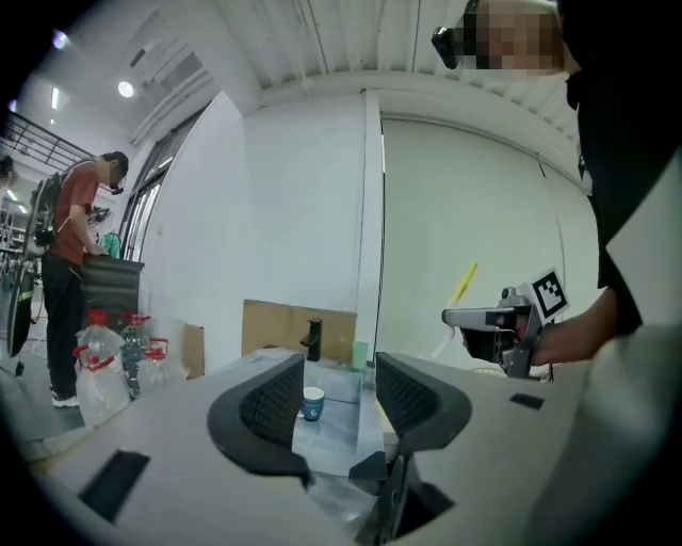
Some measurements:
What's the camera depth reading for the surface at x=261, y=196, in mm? Approx. 864 mm
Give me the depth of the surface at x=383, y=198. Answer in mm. Approx. 939 mm
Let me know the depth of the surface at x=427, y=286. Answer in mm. Approx. 861 mm
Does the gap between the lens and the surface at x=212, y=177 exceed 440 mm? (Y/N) Y
